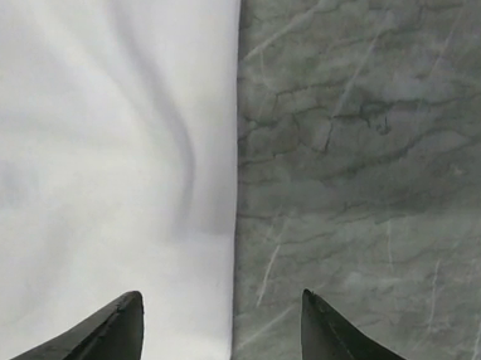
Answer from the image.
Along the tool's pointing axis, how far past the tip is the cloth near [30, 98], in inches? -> 2.3 in
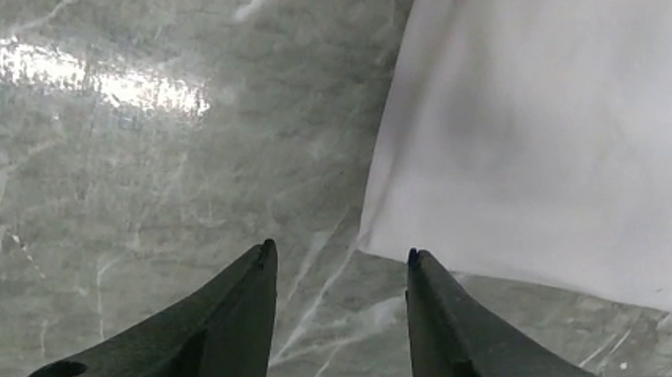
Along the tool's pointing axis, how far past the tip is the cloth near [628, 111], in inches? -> 3.0 in
